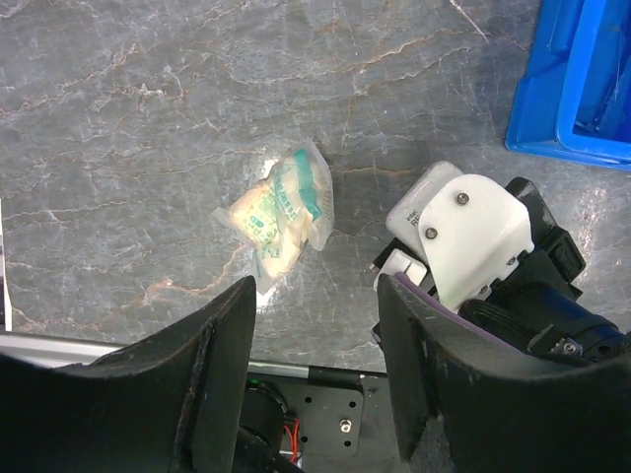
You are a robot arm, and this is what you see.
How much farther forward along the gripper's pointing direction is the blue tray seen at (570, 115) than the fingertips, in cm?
about 12.3 centimeters
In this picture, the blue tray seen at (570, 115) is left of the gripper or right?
right
